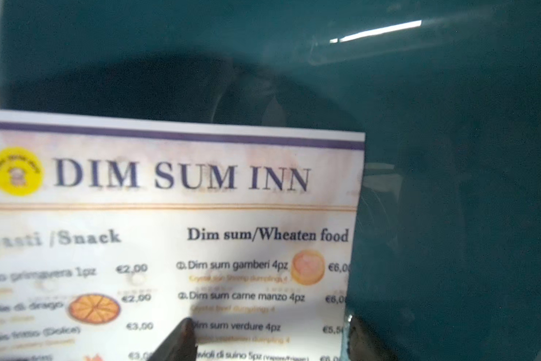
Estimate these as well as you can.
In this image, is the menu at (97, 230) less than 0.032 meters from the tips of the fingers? No.
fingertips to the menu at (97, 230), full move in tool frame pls Left: 0.059 meters, up: 0.041 meters and forward: 0.006 meters.
